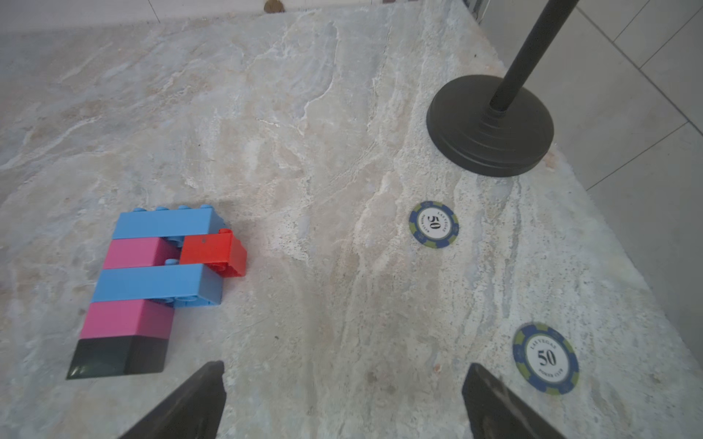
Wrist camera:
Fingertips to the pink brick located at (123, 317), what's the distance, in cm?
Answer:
13.7
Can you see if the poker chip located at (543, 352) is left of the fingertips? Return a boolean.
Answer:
false
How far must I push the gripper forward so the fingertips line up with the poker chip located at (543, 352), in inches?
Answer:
2.1
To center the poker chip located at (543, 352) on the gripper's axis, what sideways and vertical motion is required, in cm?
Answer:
right: 13.6 / down: 5.4
